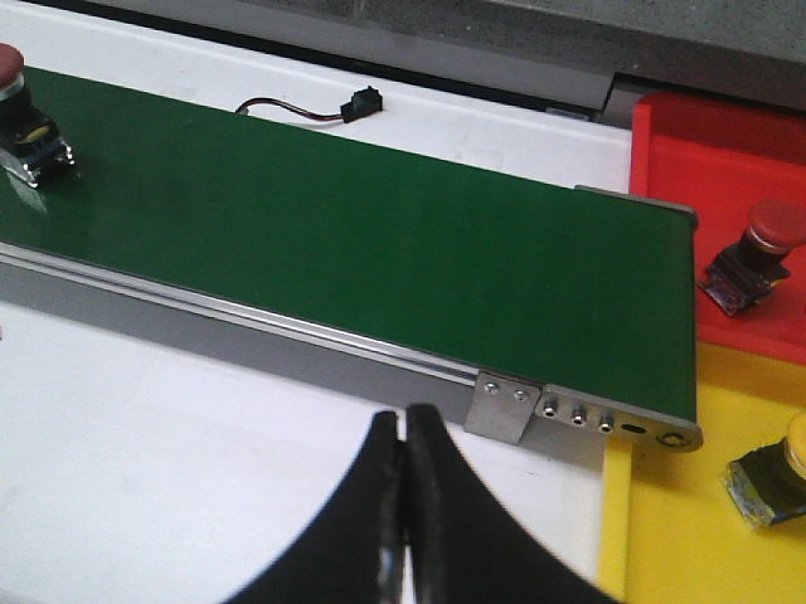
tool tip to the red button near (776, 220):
13.9 inches.
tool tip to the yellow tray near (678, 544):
11.1 inches.
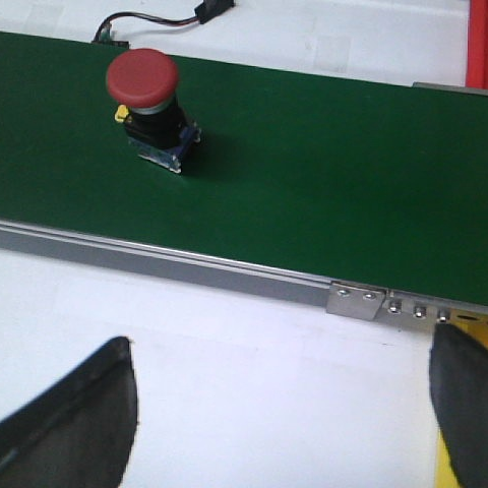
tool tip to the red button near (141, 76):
8.3 inches.
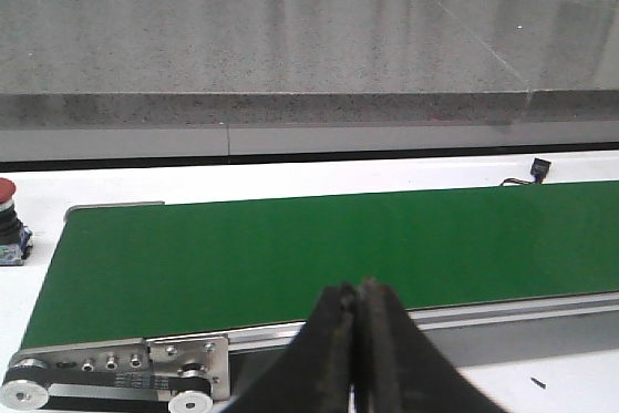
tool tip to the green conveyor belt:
13.2 inches.
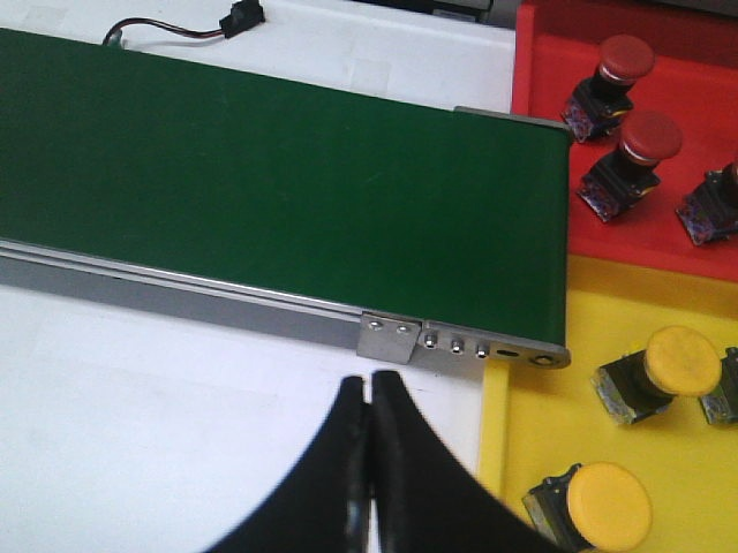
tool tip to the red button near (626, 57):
14.4 inches.
